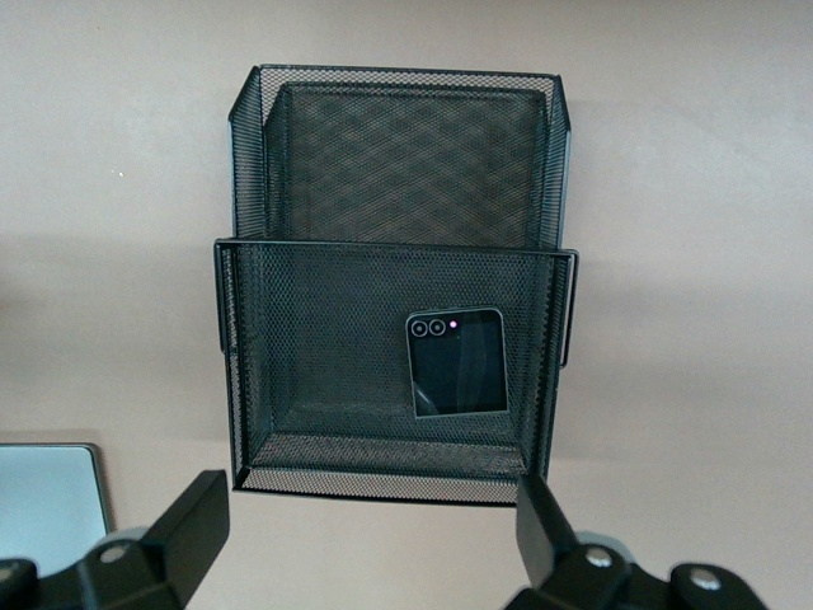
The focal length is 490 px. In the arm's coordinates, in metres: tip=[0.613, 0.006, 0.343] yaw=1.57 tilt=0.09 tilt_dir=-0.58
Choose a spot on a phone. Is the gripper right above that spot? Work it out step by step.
Phone: at (459, 374)
Spot straight below the gripper: (406, 330)
Error right in the picture ≈ 0.040 m
Error up in the picture ≈ -0.033 m
Picture right, in the arm's axes = (cos(yaw), sin(yaw)) = (cos(1.57), sin(1.57)) = (0.001, 1.000)
Picture up, in the arm's axes = (-sin(yaw), cos(yaw)) = (-1.000, 0.001)
Move = error right × picture right + error up × picture up = 0.040 × (0.001, 1.000) + (-0.033) × (-1.000, 0.001) = (0.033, 0.040) m
Target = tip + move = (0.613, 0.006) + (0.033, 0.040) = (0.646, 0.046) m
Distance to move = √(0.033² + 0.040²) = 0.052 m
Lined up (within 0.02 m)? 0.052 ≥ 0.02, so no
